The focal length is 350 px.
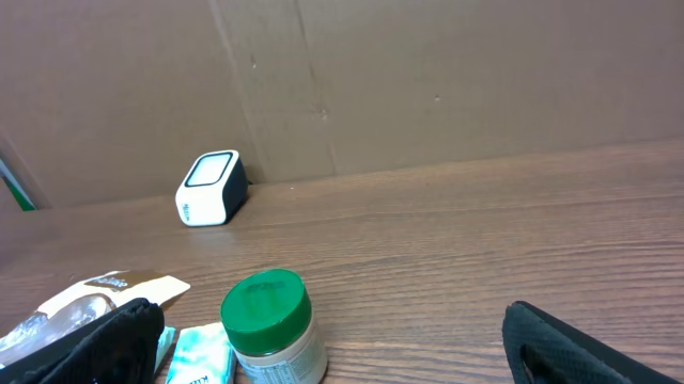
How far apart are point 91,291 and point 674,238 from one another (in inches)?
24.59

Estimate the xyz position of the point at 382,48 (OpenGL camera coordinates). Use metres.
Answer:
(0.068, 0.223, -0.542)

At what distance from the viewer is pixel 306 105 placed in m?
0.611

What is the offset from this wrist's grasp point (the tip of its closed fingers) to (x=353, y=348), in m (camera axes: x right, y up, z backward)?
(0.013, -0.105, -0.210)

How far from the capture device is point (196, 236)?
553 mm

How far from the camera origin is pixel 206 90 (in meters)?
0.635

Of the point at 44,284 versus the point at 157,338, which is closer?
the point at 157,338

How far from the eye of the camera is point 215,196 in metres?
0.549

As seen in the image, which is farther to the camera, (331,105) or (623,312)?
(331,105)

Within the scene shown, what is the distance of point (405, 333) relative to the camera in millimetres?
307

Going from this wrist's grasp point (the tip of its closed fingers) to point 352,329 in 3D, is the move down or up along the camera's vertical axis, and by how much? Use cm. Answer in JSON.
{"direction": "down", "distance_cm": 9.5}

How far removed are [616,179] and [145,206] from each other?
820mm

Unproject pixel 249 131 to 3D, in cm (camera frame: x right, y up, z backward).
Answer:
(-17.0, 11.2, -65.8)

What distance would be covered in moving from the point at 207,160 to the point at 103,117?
292 millimetres

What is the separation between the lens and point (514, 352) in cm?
9.0

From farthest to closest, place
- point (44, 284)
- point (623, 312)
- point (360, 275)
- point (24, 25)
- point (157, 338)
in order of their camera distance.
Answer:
point (24, 25) → point (44, 284) → point (360, 275) → point (623, 312) → point (157, 338)

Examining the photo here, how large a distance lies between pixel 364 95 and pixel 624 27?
0.369 metres

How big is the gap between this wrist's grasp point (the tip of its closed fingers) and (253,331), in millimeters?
162

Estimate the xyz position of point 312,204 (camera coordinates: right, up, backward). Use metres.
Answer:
(-0.043, -0.023, -0.571)

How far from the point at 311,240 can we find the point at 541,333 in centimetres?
40.6

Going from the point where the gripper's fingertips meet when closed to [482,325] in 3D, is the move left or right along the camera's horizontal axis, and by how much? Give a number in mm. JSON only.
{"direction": "right", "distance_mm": 124}

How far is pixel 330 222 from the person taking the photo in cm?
50.8

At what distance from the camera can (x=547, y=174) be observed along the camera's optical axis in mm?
503

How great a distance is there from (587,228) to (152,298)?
50.1 centimetres

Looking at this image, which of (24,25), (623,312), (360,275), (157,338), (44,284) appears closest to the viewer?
(157,338)

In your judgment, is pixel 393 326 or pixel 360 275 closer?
pixel 393 326

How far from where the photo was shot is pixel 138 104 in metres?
0.680
